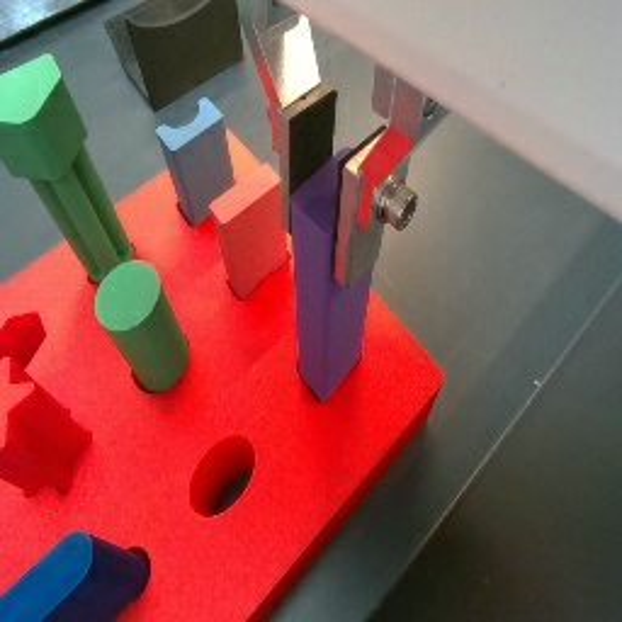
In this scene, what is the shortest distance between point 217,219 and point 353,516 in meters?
0.155

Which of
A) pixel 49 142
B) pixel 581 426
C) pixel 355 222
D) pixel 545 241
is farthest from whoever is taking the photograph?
pixel 545 241

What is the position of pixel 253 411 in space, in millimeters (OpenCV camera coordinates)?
(-28, 41, 212)

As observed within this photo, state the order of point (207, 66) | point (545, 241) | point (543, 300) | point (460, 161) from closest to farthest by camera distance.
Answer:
point (543, 300) → point (545, 241) → point (460, 161) → point (207, 66)

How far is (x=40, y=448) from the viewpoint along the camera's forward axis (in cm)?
17.7

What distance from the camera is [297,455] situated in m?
0.201

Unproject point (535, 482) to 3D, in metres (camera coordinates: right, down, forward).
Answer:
(0.136, 0.074, 0.221)

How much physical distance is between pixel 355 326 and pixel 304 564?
0.101 m

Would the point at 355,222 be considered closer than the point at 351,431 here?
Yes

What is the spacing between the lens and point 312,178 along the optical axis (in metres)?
0.147

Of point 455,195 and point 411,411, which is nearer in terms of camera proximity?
point 411,411

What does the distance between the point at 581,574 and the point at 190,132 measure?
0.297m

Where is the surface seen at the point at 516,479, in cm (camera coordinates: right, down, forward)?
(12.7, 7.4, 22.5)

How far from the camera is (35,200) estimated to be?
0.367 metres

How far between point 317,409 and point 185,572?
88mm

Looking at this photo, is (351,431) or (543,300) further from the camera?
(543,300)

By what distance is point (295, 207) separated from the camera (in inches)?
5.61

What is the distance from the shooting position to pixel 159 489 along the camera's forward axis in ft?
0.644

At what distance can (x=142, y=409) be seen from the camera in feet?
0.707

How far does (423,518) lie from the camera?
0.756ft

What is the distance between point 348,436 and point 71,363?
170mm

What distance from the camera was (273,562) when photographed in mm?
180

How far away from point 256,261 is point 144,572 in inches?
5.37
